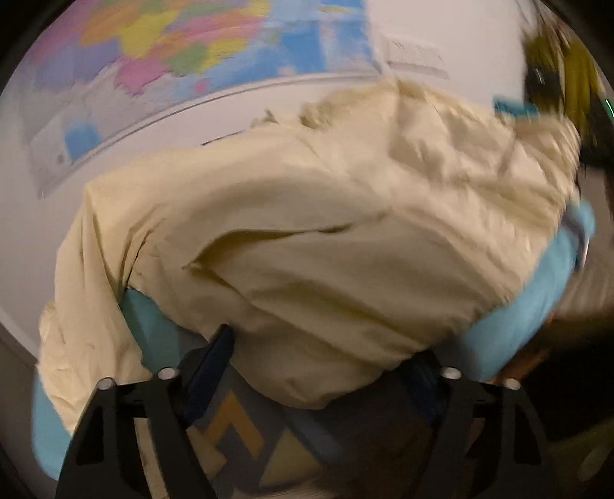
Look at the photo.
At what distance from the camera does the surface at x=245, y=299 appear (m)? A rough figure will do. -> 0.10
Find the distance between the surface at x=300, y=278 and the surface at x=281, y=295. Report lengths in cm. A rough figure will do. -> 1
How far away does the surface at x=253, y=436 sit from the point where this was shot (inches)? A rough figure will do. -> 4
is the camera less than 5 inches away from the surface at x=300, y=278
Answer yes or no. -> yes
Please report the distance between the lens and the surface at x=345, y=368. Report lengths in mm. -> 83
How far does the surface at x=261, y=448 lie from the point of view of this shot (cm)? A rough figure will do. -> 10
